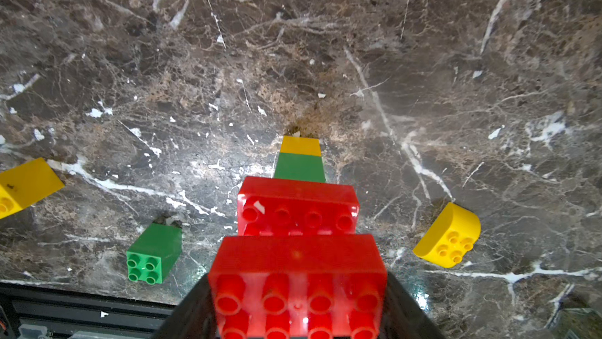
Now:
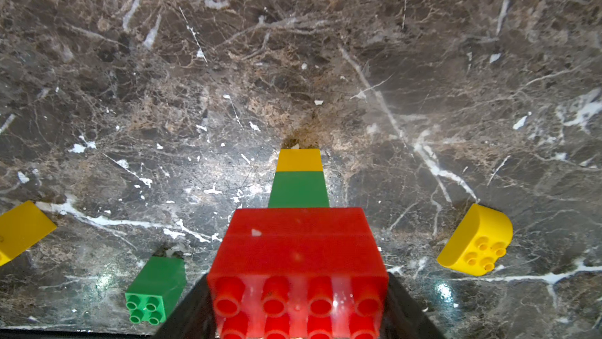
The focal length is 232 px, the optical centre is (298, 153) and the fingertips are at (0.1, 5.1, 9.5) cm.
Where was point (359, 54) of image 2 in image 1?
[361, 57]
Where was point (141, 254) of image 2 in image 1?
[141, 220]
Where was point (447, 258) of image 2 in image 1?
[422, 249]
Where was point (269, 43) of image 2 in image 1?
[283, 38]
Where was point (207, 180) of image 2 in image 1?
[213, 155]
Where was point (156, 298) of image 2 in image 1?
[155, 259]
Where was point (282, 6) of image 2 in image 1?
[298, 6]
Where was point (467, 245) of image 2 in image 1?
[440, 238]
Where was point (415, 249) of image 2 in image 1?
[394, 239]
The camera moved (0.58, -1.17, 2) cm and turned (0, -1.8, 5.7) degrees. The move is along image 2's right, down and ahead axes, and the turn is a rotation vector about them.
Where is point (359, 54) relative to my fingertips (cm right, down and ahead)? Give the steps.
In image 1: (361, 57)
Lens distortion: small
Without the rotation = (361, 57) rotated by (0, 1.8, -5.7) degrees = (359, 50)
Shift in y = 50 - 54 = -4 px, too small to triangulate
Depth by eye ~ 16.2 cm
Right of the camera ~ 4.2 cm
Down from the camera ~ -6.4 cm
Offset = (right, down, depth) - fingertips = (4.2, -6.4, 16.2) - (0.1, 5.1, 9.5) = (4.1, -11.5, 6.7) cm
Between the fingers? no
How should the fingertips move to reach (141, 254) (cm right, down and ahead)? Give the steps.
In image 1: (141, 220)
Lens distortion: small, but non-square pixels can throw off triangulation
Depth by eye ~ 22.8 cm
Right of the camera ~ -15.6 cm
Down from the camera ~ 9.3 cm
Offset = (right, down, depth) - fingertips = (-15.6, 9.3, 22.8) - (0.1, 5.1, 9.5) = (-15.7, 4.2, 13.3) cm
Between the fingers? no
